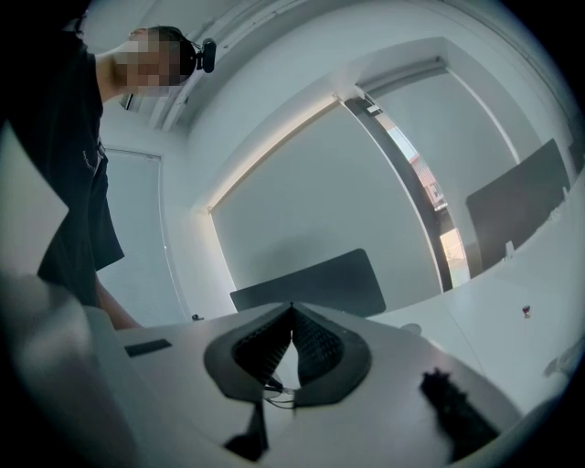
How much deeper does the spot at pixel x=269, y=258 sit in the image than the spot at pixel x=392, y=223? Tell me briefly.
0.329 metres farther.

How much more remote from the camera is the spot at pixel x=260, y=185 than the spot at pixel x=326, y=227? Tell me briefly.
Estimated 0.205 metres.

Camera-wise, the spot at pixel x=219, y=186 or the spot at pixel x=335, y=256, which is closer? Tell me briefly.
It looks like the spot at pixel x=335, y=256 is nearer.

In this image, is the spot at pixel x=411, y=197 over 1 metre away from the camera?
no

